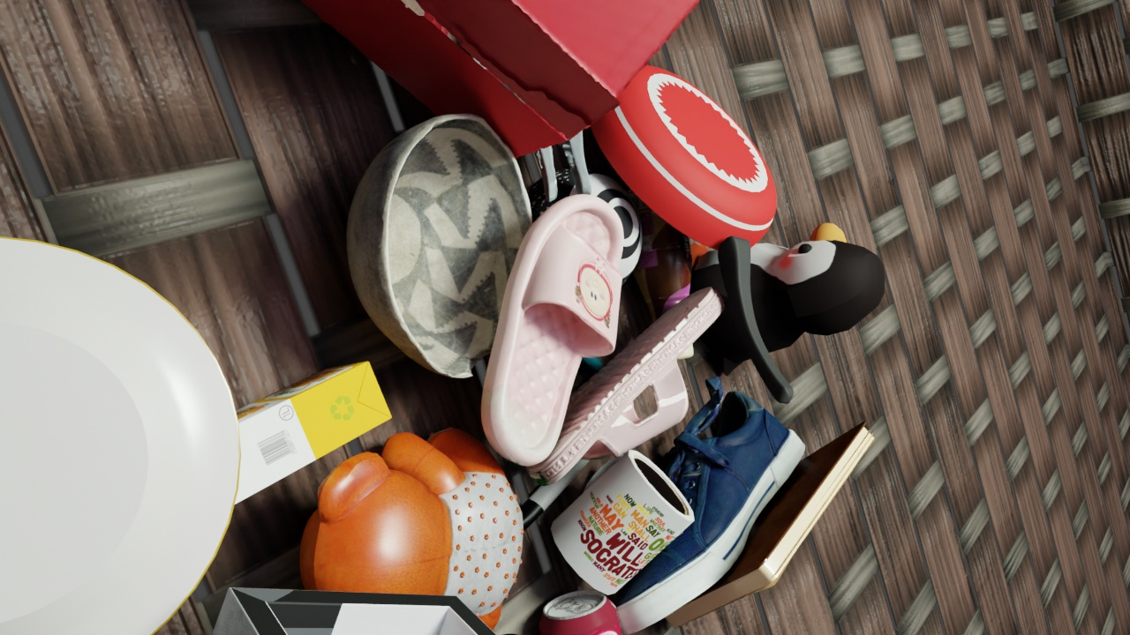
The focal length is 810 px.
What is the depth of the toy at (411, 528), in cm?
53.9
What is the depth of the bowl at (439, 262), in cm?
56.9
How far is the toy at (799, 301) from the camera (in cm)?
81.0
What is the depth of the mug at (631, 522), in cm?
66.7
